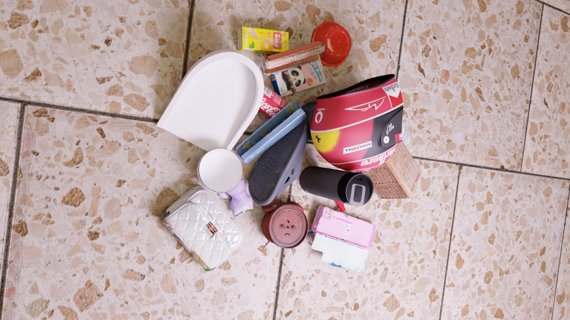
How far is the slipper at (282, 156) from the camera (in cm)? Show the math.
Opposite edges: (248, 189), (308, 131)
Real size across the view: about 22.8 cm
Size in pixels = sqrt((308 - 248)^2 + (189 - 131)^2) = 83 px
Focal length: about 410 px
Depth = focal length * real size / size in pixels = 410 * 22.8 / 83 = 112.6 cm
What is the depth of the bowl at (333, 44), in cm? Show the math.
Opposite edges: (331, 21), (331, 66)
Real size across the view: about 13.0 cm
Size in pixels = 66 - 21 = 45 px
Depth = focal length * real size / size in pixels = 410 * 13.0 / 45 = 118.4 cm
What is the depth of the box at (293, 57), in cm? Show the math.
Opposite edges: (262, 67), (324, 46)
Real size across the view: about 17.6 cm
Size in pixels = sqrt((324 - 262)^2 + (67 - 46)^2) = 65 px
Depth = focal length * real size / size in pixels = 410 * 17.6 / 65 = 111.0 cm
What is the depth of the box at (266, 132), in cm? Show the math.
Opposite edges: (240, 156), (301, 108)
Real size across the view: about 20.5 cm
Size in pixels = sqrt((301 - 240)^2 + (156 - 108)^2) = 78 px
Depth = focal length * real size / size in pixels = 410 * 20.5 / 78 = 107.8 cm
